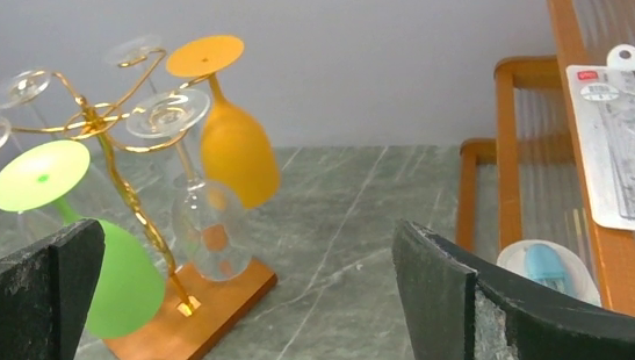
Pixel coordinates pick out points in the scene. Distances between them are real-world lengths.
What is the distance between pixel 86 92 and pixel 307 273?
0.564 m

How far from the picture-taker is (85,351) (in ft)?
2.102

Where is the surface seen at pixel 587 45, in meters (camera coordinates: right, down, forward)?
(0.229, -0.115, 0.451)

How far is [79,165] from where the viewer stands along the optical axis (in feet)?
1.170

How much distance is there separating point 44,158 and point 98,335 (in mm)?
169

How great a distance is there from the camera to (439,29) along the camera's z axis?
0.702 m

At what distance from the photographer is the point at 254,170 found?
0.517 m

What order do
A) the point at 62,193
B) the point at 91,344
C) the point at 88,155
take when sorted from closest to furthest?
1. the point at 62,193
2. the point at 88,155
3. the point at 91,344

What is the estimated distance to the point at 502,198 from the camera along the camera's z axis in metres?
0.519

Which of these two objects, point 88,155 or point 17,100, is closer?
point 88,155

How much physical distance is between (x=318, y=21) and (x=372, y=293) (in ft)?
1.266

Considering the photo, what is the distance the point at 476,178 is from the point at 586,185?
0.430 metres

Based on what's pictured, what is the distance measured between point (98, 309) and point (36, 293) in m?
0.340

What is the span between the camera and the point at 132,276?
0.421 meters

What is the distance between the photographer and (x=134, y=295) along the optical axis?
16.73 inches

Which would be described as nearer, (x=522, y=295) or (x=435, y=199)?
(x=522, y=295)

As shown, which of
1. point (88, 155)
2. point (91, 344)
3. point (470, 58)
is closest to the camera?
point (88, 155)

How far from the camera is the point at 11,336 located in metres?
0.093

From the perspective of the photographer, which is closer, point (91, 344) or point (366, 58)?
point (91, 344)

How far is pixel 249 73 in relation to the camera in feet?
2.673

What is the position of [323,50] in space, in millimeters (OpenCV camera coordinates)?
(7, -195, 759)

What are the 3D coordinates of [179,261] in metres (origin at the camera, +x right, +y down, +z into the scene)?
(-0.205, 0.121, 0.729)

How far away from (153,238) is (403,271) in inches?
17.73
